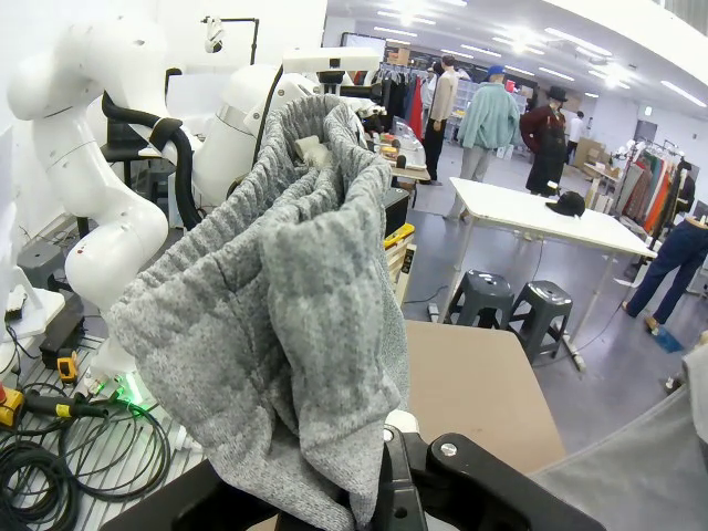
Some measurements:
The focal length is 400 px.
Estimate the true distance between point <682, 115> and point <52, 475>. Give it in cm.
approx. 736.5cm
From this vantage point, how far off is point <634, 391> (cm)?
approx. 204.0cm
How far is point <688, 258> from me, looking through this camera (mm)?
approx. 2276mm
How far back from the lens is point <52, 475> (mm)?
approx. 518mm
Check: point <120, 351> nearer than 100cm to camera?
yes
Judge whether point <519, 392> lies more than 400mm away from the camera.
yes
